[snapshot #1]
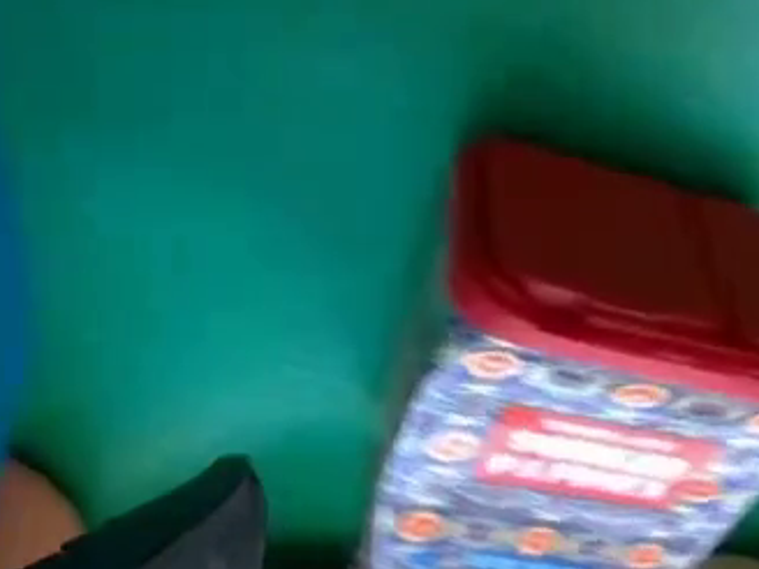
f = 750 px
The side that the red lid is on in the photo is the right.
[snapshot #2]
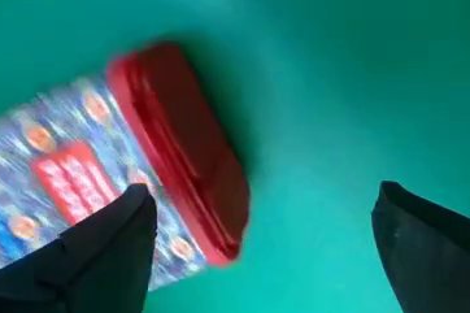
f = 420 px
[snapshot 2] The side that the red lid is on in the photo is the left.
